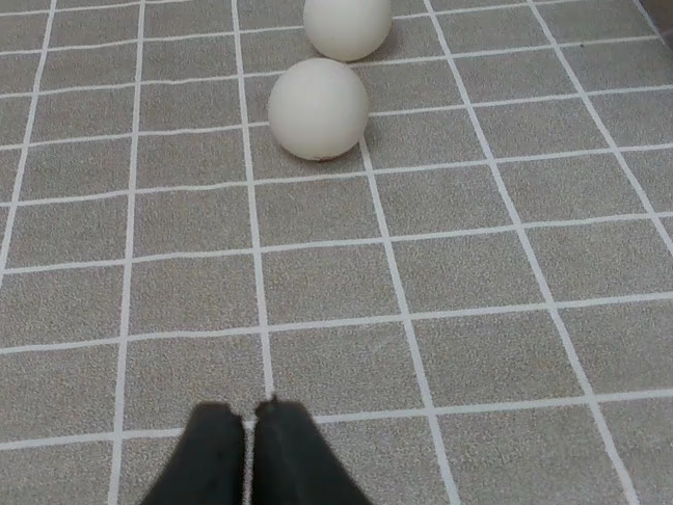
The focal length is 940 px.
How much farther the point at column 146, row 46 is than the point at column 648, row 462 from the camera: 16.7 centimetres.
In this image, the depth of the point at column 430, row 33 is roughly 45.3 centimetres.
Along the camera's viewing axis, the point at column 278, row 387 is 29.6 centimetres out.
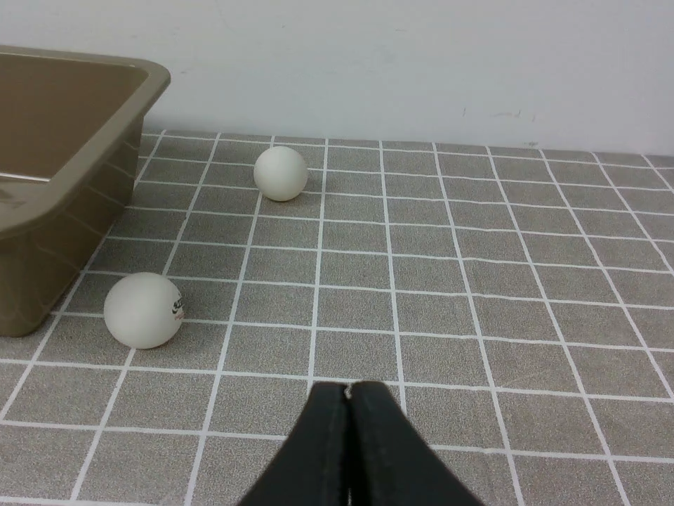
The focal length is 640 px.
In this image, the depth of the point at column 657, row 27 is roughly 53.8 centimetres.
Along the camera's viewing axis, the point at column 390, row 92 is 56.9 centimetres out.
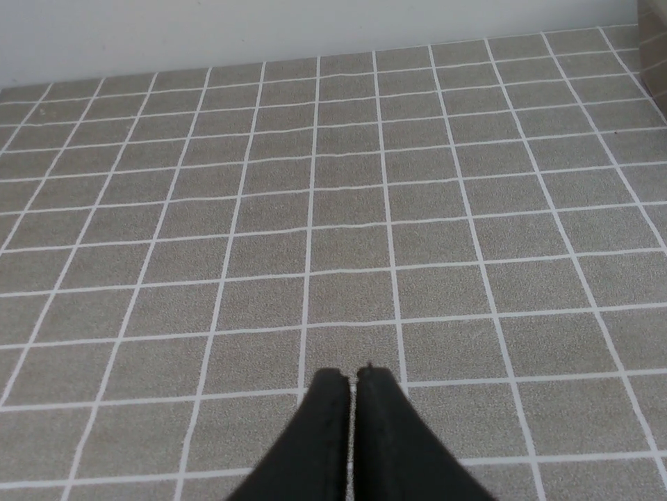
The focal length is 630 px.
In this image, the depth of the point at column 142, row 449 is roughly 26.9 centimetres.
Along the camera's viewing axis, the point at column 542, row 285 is 32.1 centimetres out.
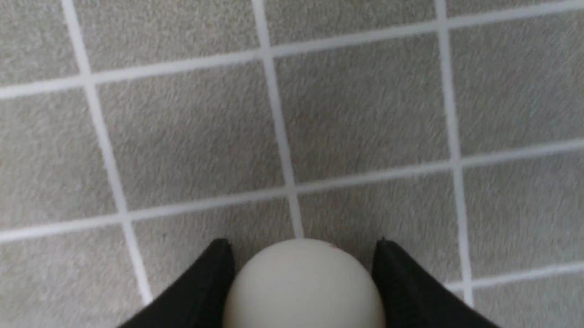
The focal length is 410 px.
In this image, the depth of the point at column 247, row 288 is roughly 9.6 centimetres.
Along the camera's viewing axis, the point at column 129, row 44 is 10.7 centimetres out.
